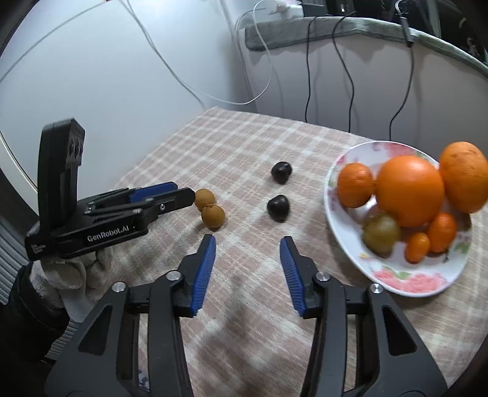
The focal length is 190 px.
Cutting the photo along a vertical line between the round orange near (405, 192) and the dark small fruit near (282, 170), which half, right or left, would the round orange near (405, 192) end up in?
[1] left
[2] right
2
Does the round orange near (405, 192) miss out on being the less distant of it and the dark small fruit near (282, 170) from the lens?
[1] no
[2] yes
1
An instruction says 'move ___ from the round orange near (405, 192) to reach the dark small fruit near (282, 170)' in the camera's view. Which word would make it wrong, left or right?
[1] right
[2] left
1
Does the round orange near (405, 192) fail to be nearer the camera than the dark small fruit near (282, 170)?
[1] no
[2] yes
1
